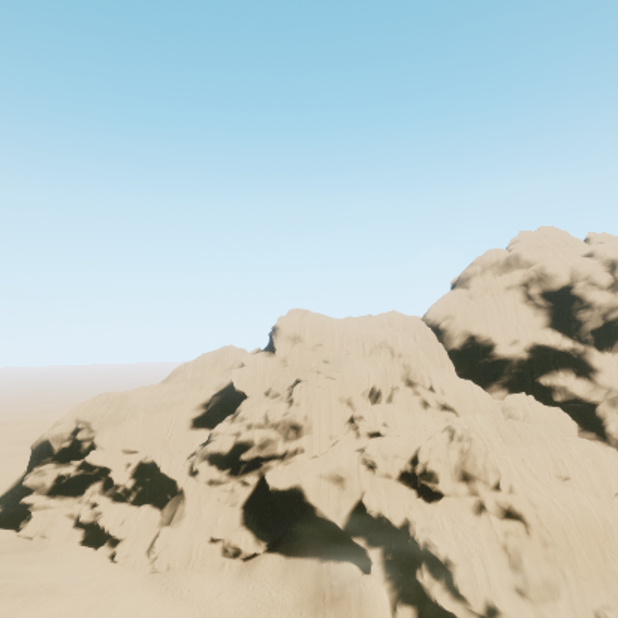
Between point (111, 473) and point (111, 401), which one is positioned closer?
point (111, 473)

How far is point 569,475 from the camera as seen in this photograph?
50088 millimetres

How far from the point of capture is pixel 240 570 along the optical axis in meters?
47.3

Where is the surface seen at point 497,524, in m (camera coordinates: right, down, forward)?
(14.38, 16.40, 36.86)

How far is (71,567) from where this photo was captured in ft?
162

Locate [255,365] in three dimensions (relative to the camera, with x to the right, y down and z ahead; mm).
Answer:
(-7588, 8279, 69900)

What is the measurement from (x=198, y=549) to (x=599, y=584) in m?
34.8

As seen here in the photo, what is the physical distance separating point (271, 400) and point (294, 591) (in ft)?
73.2

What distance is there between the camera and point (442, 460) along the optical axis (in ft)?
146

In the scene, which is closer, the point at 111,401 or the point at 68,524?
the point at 68,524

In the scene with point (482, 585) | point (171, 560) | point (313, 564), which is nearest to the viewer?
point (482, 585)

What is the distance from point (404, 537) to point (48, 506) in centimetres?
4797

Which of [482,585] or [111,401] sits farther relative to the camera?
[111,401]

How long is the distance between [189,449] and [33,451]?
24223 millimetres

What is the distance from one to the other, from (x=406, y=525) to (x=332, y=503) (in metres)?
8.07

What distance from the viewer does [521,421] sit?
2387 inches

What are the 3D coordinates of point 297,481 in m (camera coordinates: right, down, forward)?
(-1.08, 17.33, 49.39)

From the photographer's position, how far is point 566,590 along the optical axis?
3110 cm

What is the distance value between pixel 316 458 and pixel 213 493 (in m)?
12.8

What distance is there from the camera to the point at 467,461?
1686 inches

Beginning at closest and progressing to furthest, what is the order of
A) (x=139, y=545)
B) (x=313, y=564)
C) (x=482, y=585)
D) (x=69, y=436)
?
(x=482, y=585) < (x=313, y=564) < (x=139, y=545) < (x=69, y=436)

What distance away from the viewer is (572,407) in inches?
3099

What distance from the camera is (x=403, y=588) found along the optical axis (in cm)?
3756
